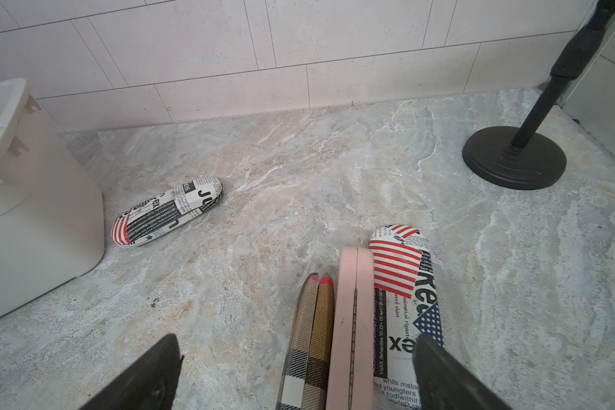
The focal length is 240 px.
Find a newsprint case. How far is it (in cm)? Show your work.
Location: (168, 210)
Edge pixels: (158, 194), (175, 228)
Apparent size = sqrt((175 - 158)^2 + (228 - 194)^2) = 38 px
Actual size ≈ 5.4 cm
Distance = focal length * actual size / apparent size = 240 * 5.4 / 38 = 34.1 cm
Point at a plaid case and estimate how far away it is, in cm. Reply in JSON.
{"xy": [305, 336], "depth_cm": 19.7}
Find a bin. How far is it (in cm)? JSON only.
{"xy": [12, 201], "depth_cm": 23.7}
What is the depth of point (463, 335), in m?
0.233
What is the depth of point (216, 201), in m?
0.363
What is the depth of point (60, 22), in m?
0.474
